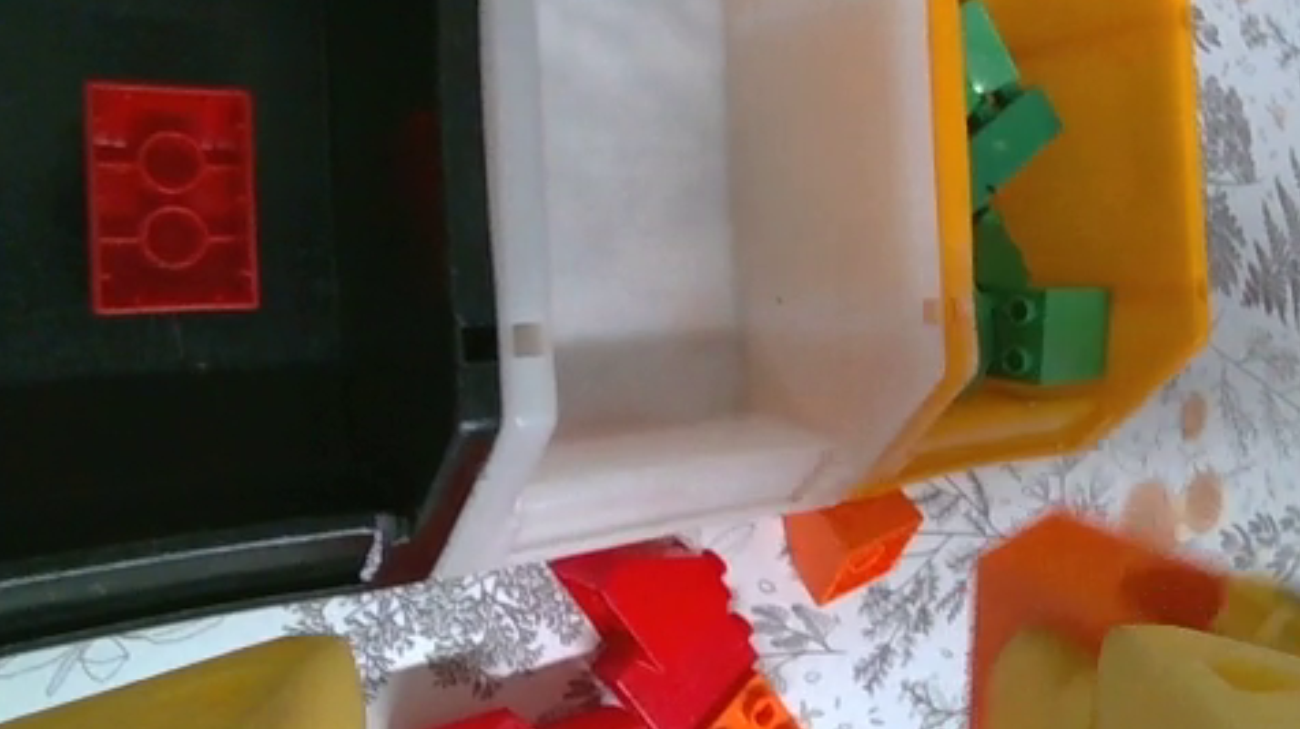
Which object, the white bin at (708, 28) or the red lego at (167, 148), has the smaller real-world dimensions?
the red lego

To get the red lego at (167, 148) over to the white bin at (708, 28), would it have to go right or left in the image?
right

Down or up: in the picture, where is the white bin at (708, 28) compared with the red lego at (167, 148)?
up

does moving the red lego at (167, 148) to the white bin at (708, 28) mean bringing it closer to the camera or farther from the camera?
farther

